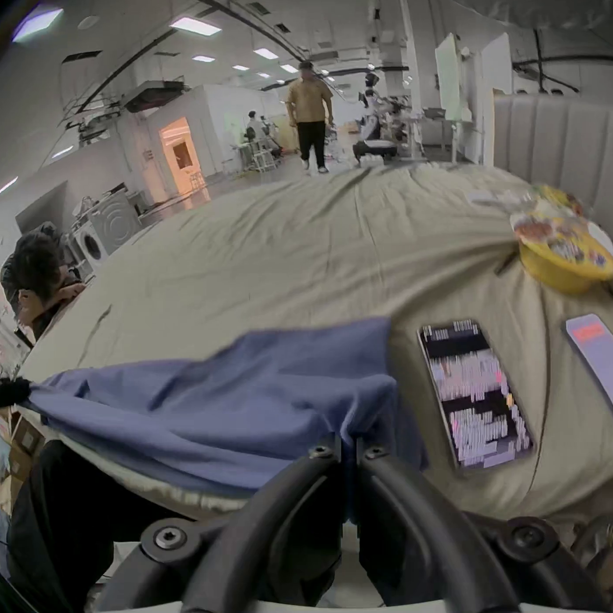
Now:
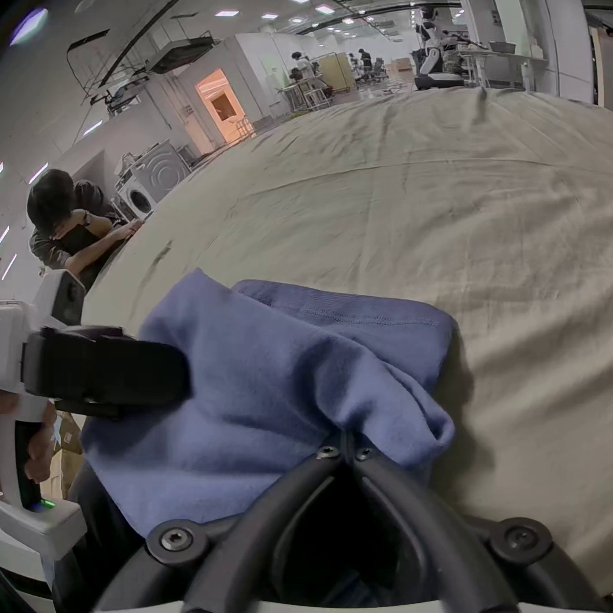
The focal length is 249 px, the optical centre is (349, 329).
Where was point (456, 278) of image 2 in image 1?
[218, 339]
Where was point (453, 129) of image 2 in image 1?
[292, 229]
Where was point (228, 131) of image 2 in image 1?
[182, 182]
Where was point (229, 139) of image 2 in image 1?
[182, 191]
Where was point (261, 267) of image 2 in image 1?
[153, 332]
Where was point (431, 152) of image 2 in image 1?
[260, 254]
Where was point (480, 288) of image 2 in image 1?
[225, 343]
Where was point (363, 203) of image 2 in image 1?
[205, 297]
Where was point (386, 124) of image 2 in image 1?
[259, 222]
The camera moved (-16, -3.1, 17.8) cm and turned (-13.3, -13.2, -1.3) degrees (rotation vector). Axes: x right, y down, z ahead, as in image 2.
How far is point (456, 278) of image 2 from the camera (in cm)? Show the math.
Match in image 1: (218, 339)
Lens distortion: too large to triangulate
Depth by eye ~ 13.8 cm
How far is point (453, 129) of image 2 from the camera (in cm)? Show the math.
Match in image 1: (292, 229)
Lens distortion: too large to triangulate
Depth by eye ~ 27.0 cm
